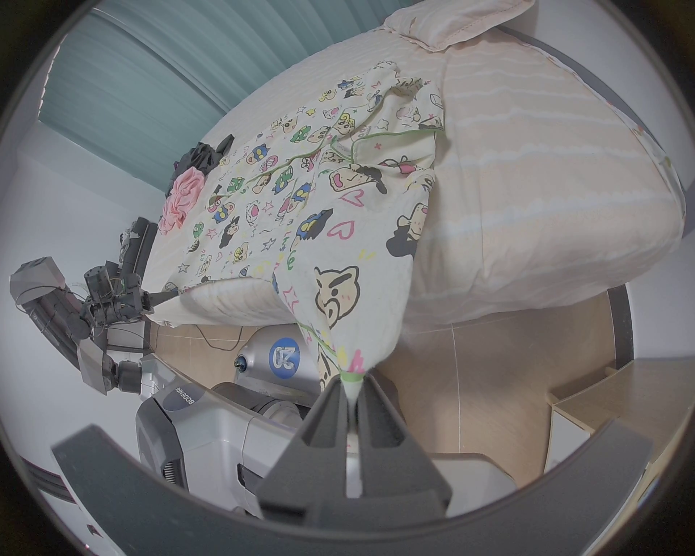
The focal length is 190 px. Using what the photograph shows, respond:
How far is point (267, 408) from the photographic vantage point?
0.253 meters

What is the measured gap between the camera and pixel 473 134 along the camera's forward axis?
17.1 cm

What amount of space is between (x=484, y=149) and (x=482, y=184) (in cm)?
5.7

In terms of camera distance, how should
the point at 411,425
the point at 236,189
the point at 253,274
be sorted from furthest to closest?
1. the point at 411,425
2. the point at 236,189
3. the point at 253,274

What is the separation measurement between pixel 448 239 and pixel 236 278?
306 mm

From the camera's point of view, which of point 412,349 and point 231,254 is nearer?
point 231,254

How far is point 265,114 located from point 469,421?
45.89 inches

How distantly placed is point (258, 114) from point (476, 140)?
756 mm

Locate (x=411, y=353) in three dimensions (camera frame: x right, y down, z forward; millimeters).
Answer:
(200, 231, 533)

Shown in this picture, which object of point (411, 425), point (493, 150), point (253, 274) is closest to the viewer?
point (493, 150)

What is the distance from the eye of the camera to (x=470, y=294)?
19.2 centimetres

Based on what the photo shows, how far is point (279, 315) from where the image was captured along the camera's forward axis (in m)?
0.322

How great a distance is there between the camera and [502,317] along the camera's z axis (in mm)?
453

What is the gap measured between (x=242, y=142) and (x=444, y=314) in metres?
0.725

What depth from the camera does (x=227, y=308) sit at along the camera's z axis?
0.338 meters

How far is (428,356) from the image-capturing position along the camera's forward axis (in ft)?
1.670

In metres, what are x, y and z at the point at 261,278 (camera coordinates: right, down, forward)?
(-0.121, 0.000, 0.251)

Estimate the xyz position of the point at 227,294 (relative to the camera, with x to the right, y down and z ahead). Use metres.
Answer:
(-0.214, 0.029, 0.301)

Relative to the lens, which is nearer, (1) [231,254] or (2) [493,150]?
(2) [493,150]

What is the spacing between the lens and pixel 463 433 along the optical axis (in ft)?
1.263

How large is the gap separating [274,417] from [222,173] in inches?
24.33

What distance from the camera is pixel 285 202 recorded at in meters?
0.265

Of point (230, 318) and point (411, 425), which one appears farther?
point (411, 425)
